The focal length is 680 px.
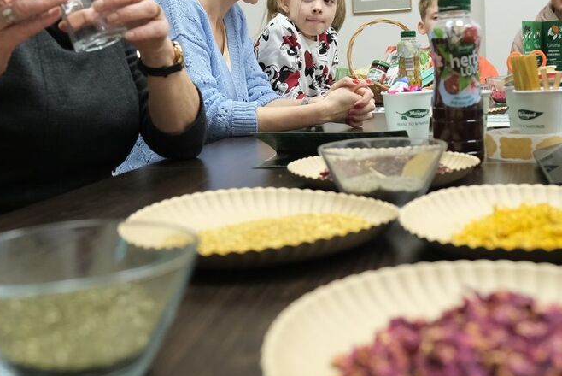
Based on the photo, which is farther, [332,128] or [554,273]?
[332,128]

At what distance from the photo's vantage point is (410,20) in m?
3.94

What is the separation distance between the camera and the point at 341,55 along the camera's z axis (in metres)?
4.01

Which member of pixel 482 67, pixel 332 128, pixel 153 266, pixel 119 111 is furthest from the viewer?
pixel 482 67

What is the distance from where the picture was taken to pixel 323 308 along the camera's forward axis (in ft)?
1.41

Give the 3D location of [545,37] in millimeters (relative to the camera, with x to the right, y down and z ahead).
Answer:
(684, -390, 1709)

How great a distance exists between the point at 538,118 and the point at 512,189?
0.36 metres

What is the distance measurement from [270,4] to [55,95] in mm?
2425

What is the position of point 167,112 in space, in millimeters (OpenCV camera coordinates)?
(-212, -143, 1283)

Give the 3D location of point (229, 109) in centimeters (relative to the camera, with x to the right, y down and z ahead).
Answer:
(-14, -21, 181)

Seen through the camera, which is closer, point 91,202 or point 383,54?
point 91,202

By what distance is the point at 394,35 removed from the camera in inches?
157

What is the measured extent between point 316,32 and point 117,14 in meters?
2.28

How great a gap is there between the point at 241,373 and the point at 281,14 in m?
2.70

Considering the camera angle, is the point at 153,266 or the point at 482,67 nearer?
the point at 153,266

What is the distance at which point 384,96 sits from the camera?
51.7 inches

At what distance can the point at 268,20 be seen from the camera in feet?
11.5

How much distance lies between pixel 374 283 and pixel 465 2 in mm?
666

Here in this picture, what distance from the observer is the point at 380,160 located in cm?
77

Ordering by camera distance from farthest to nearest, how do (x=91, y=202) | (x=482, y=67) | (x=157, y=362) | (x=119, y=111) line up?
1. (x=482, y=67)
2. (x=119, y=111)
3. (x=91, y=202)
4. (x=157, y=362)

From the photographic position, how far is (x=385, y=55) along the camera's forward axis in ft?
12.9

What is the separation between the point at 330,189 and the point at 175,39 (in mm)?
1138

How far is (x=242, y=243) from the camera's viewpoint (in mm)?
596
